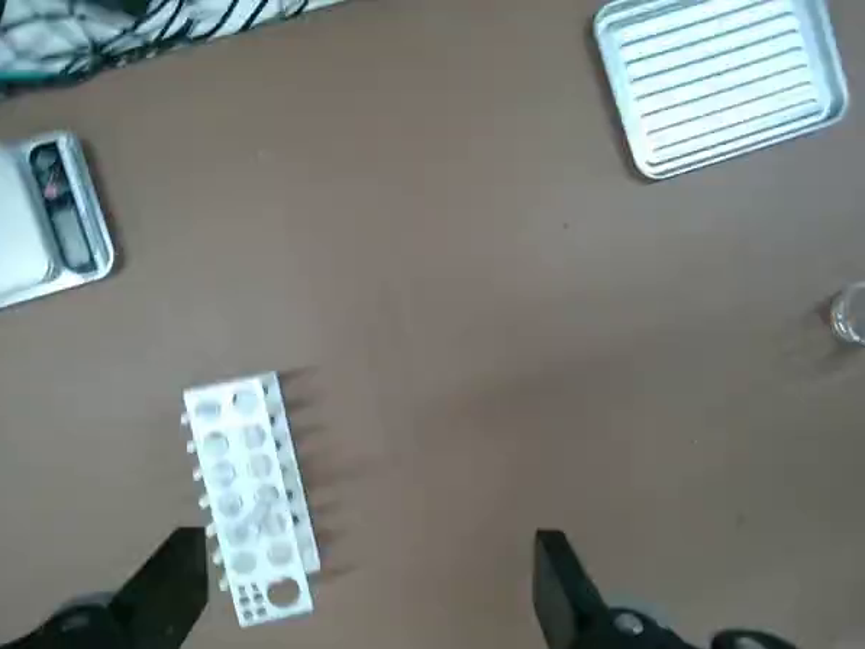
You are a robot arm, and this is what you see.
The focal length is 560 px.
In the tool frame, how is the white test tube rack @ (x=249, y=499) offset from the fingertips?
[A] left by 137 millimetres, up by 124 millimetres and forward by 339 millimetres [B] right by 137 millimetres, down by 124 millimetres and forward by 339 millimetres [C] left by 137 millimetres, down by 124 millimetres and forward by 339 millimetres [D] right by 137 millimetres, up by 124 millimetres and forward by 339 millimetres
[C] left by 137 millimetres, down by 124 millimetres and forward by 339 millimetres
